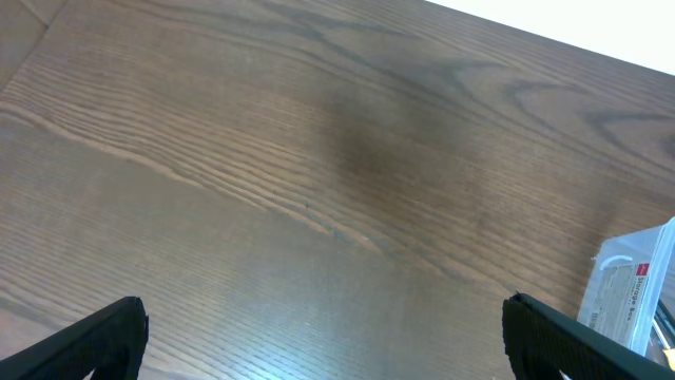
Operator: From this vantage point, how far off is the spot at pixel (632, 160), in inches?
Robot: 16.4
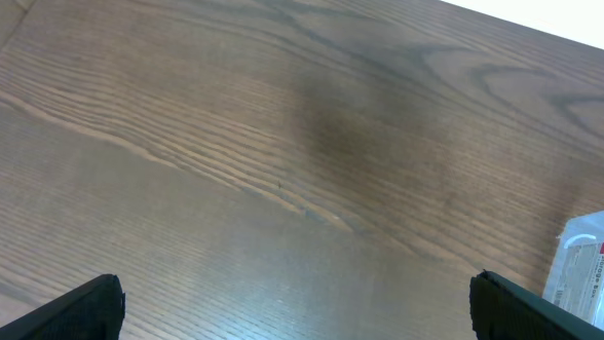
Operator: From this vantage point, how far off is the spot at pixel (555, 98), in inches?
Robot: 16.6
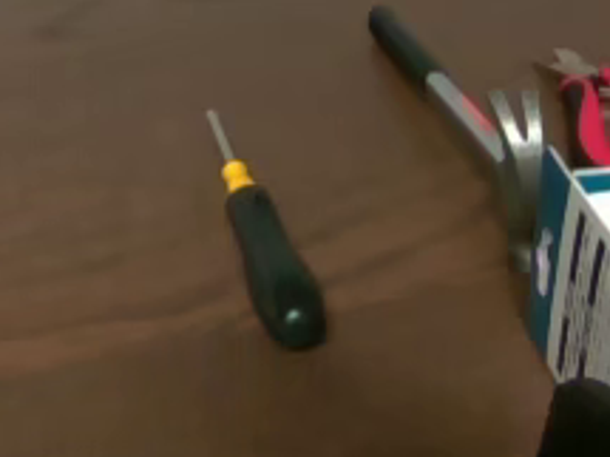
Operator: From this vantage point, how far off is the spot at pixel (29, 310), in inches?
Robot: 13.5
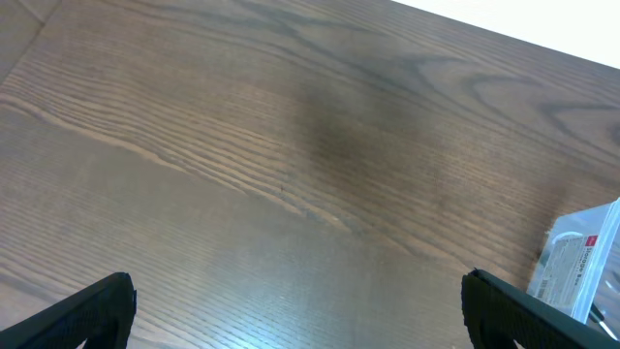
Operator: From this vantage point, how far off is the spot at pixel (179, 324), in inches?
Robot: 13.9
